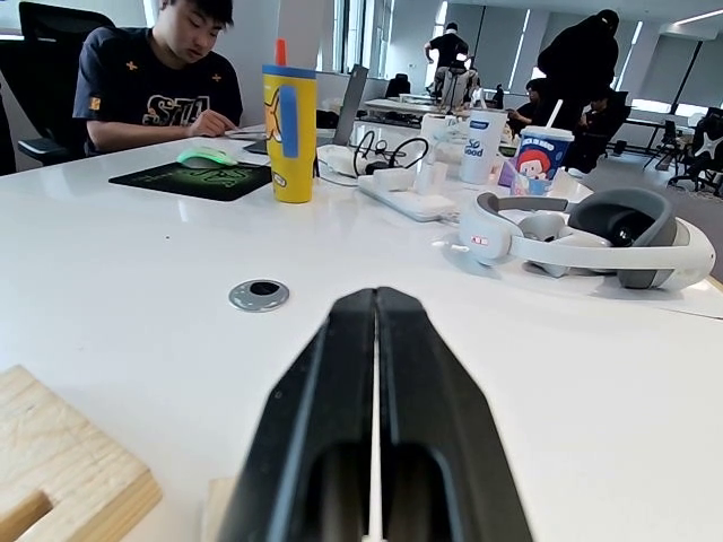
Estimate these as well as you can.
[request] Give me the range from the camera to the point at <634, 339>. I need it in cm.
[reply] approximately 33.8 centimeters
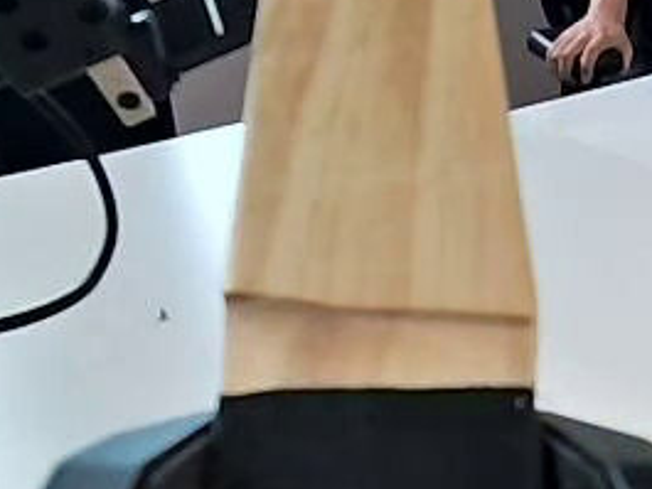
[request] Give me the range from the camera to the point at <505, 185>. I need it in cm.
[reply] approximately 10.2 centimeters
